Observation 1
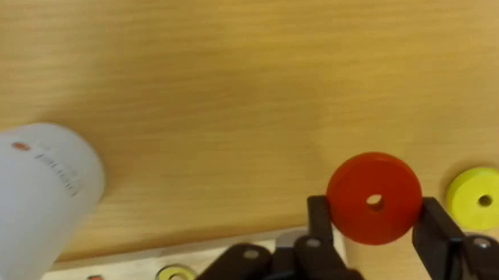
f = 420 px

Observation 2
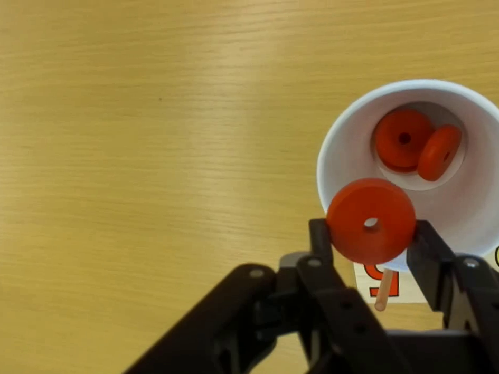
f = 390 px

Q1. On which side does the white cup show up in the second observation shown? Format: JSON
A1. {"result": "right"}

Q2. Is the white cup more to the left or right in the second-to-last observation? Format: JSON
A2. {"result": "left"}

